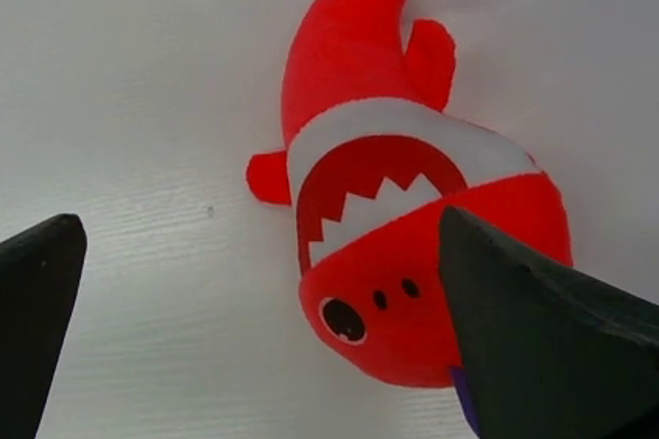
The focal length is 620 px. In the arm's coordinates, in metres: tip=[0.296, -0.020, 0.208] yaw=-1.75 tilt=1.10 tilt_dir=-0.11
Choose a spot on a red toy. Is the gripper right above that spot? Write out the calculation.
Red toy: pixel (373, 164)
Spot straight below the gripper: (305, 248)
Error right in the image ≈ 0.029 m
Error up in the image ≈ 0.032 m
Image right, in the arm's axes = (cos(yaw), sin(yaw)) = (cos(-1.75), sin(-1.75)) = (-0.178, -0.984)
Image up, in the arm's axes = (-sin(yaw), cos(yaw)) = (0.984, -0.178)
Move = error right * image right + error up * image up = 0.029 * (-0.178, -0.984) + 0.032 * (0.984, -0.178) = (0.026, -0.034) m
Goal = tip + move = (0.296, -0.020) + (0.026, -0.034) = (0.322, -0.054) m
Distance to move = sqrt(0.026^2 + (-0.034)^2) = 0.043 m
Lined up (within 0.02 m)? 0.043 >= 0.02, so no
